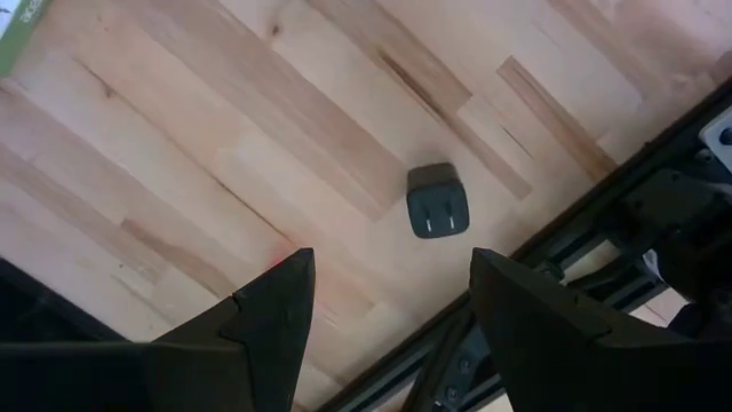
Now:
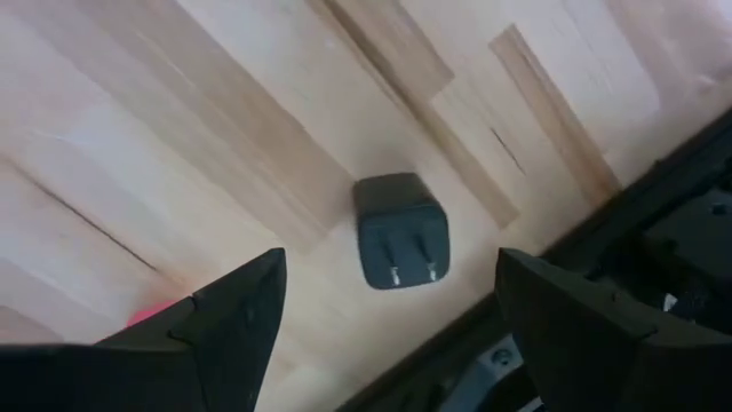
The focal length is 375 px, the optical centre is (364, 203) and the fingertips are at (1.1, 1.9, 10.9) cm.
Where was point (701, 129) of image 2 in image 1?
[682, 115]
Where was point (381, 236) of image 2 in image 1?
[423, 205]
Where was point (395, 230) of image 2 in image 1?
[432, 200]
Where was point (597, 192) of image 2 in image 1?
[596, 170]
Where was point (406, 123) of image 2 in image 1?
[440, 128]
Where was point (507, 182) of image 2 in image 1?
[519, 166]
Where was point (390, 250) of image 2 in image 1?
[429, 213]
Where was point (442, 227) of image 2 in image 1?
[462, 196]
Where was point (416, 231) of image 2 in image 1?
[446, 201]
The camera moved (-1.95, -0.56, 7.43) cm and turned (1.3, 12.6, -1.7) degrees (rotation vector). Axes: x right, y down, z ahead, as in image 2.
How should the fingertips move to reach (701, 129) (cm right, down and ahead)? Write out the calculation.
Match in image 1: (682, 115)
Lens distortion: small
Corrected for the turn = (682, 115) rotated by (-1.3, -12.6, 1.7) degrees = (562, 142)
Parallax in x = 562 − 701 = -139 px
Pixels from centre = 562 − 364 = 198 px
Depth = (focal length × move right − pixels from centre × move ahead) ÷ parallax = (375 × (-1.95) − 198 × 7.43) ÷ (-139) = (-731.25 − 1471.14) ÷ (-139) = -2202.39 ÷ (-139) = 15.8 cm
Right of the camera ≈ 14.5 cm
Down from the camera ≈ -3.1 cm
From the fingertips = (right, down, depth) − fingertips = (14.5, -3.1, 15.8) − (1.1, 1.9, 10.9) = (13.4, -5.0, 4.9) cm
Would closing now pinch that exact spot? no
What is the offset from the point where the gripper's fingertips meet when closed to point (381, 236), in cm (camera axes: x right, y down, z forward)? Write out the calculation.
Match in image 1: (423, 205)
Lens distortion: small
Corrected for the turn = (423, 205) rotated by (-1.3, -12.6, 1.7) degrees = (340, 214)
Parallax in x = 340 − 381 = -41 px
Pixels from centre = 340 − 364 = -24 px
Depth = (focal length × move right − pixels from centre × move ahead) ÷ parallax = (375 × (-1.95) − (-24) × 7.43) ÷ (-41) = (-731.25 − (-178.32)) ÷ (-41) = -552.93 ÷ (-41) = 13.5 cm
Right of the camera = (x − centre x) × depth ÷ focal length = (381 − 364) × 13.5 ÷ 375 = 0.6 cm
Down from the camera = (y − centre y) × depth ÷ focal length = (236 − 203) × 13.5 ÷ 375 = 1.2 cm
From the fingertips = (right, down, depth) − fingertips = (0.6, 1.2, 13.5) − (1.1, 1.9, 10.9) = (-0.5, -0.7, 2.6) cm
Would closing now pinch that exact spot? no
